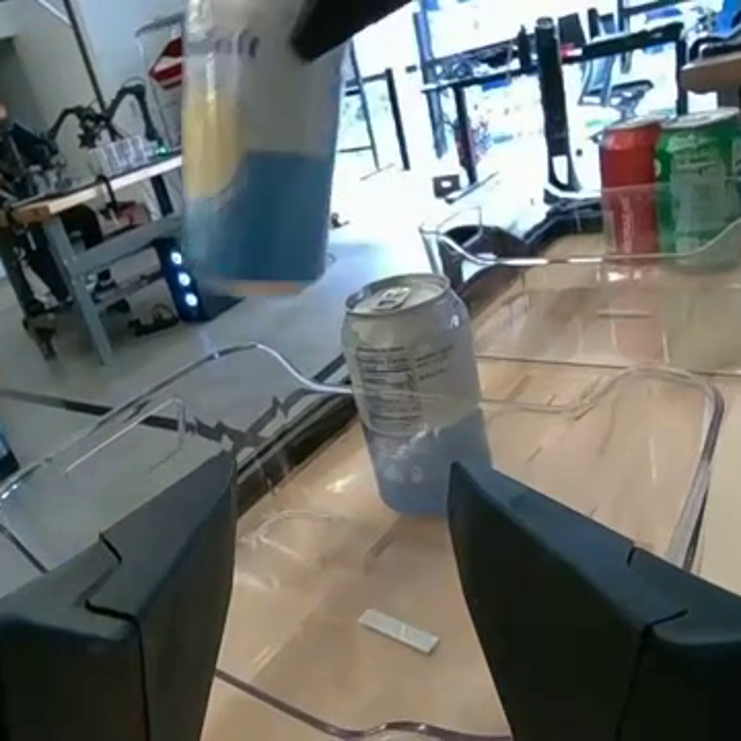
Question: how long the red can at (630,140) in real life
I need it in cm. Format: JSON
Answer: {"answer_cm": 11.6}

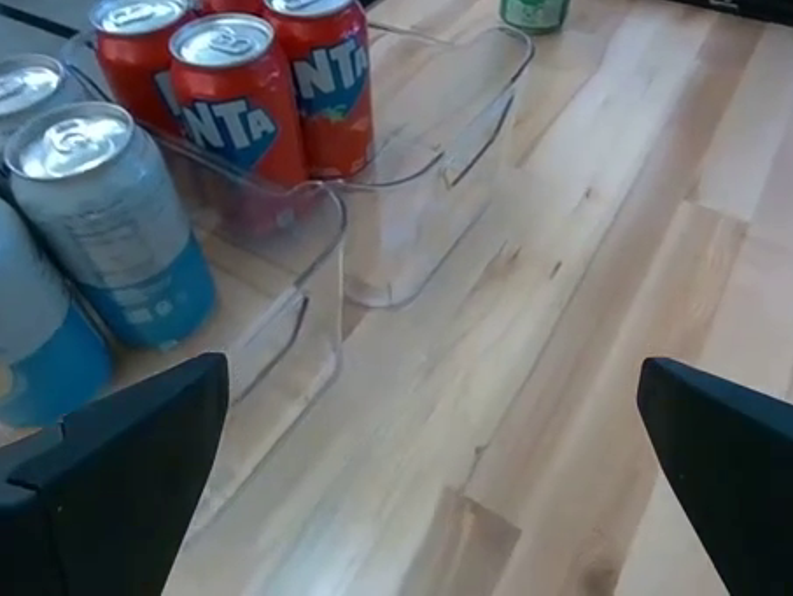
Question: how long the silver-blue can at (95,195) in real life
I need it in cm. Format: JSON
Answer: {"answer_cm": 13.2}

